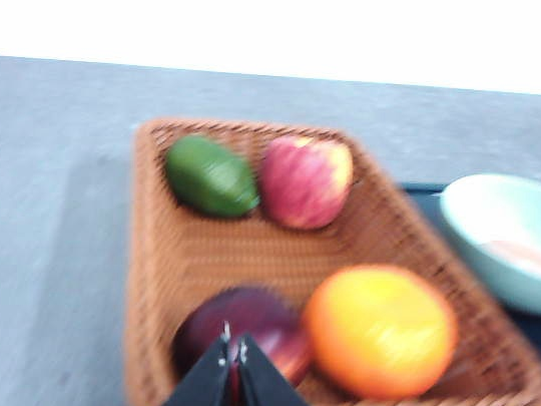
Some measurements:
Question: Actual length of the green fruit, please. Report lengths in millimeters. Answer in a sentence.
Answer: Physically, the green fruit is about 84 mm in length.

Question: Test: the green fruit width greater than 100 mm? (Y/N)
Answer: N

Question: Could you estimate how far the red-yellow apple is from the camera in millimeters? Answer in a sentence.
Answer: The range from the camera to the red-yellow apple is 335 mm.

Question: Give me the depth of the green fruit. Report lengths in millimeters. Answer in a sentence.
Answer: The z-distance from the camera to the green fruit is 345 mm.

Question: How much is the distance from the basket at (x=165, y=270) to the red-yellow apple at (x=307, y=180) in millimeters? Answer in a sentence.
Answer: The distance separating the basket and the red-yellow apple is roughly 129 mm.

